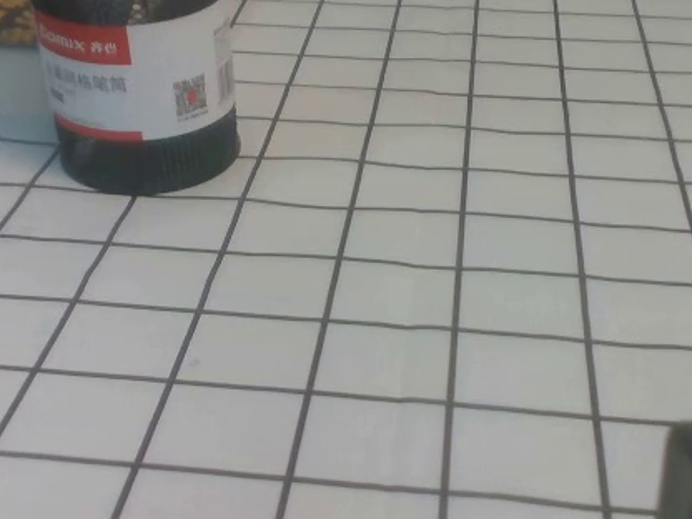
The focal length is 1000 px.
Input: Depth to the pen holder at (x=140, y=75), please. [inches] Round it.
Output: 16 inches
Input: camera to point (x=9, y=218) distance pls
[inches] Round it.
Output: 17 inches
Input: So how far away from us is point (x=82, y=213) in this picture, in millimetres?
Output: 430 millimetres
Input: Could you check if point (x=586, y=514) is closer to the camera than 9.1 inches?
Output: no
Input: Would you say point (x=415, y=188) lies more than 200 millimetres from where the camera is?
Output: yes
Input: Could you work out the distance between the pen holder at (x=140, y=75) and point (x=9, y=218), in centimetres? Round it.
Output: 8 centimetres
